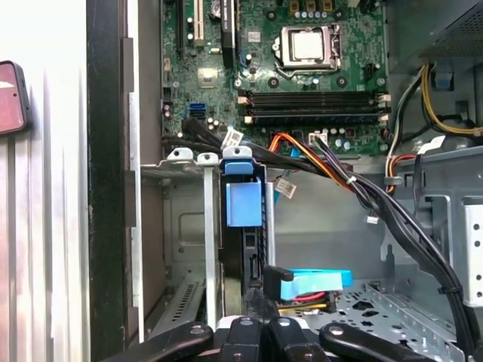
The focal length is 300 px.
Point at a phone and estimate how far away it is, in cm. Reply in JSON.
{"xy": [13, 97], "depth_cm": 31.8}
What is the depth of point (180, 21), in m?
0.314
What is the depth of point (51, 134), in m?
0.332
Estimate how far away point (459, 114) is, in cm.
33.5
